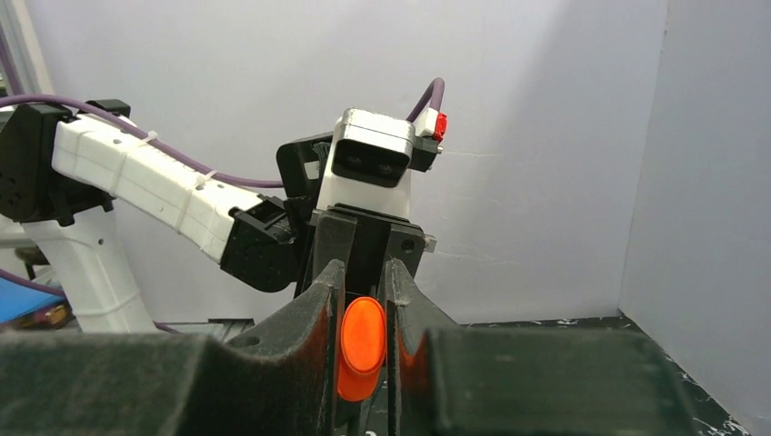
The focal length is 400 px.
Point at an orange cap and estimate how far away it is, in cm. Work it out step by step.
Location: (362, 331)
Edges: (359, 399), (365, 297)
Size in pixels = √((365 − 359)² + (399 − 297)²) = 102 px
Physical size ≈ 3.1 cm
Distance from the camera = focal length × physical size / size in pixels = 400 × 3.1 / 102 = 12.2 cm
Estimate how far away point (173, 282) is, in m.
0.77
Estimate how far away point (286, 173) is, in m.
0.31
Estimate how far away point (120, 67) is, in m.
0.63
